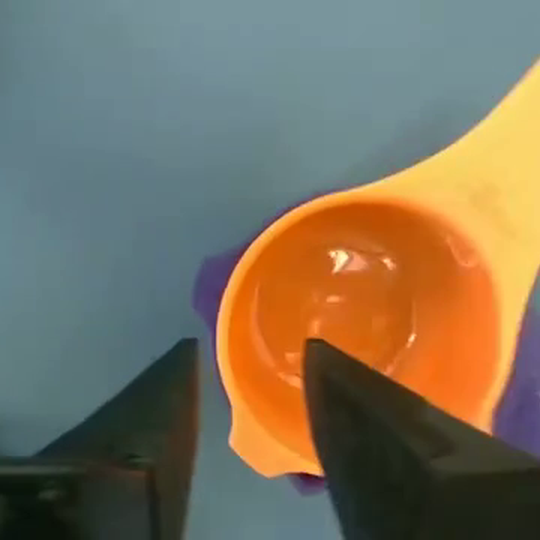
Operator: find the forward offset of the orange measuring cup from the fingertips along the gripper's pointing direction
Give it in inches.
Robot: Around 1.8 inches
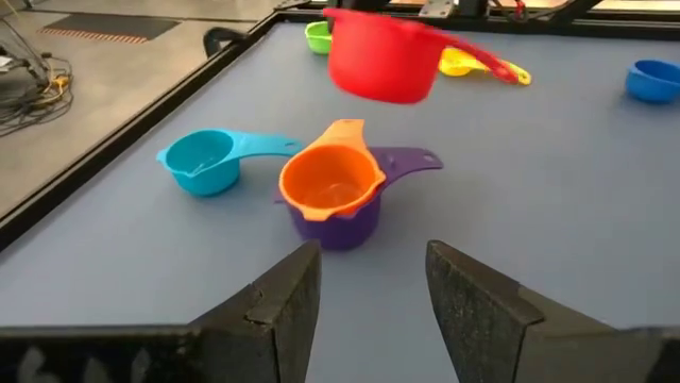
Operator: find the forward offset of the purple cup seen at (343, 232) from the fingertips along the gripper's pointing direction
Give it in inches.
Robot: Around 6.0 inches
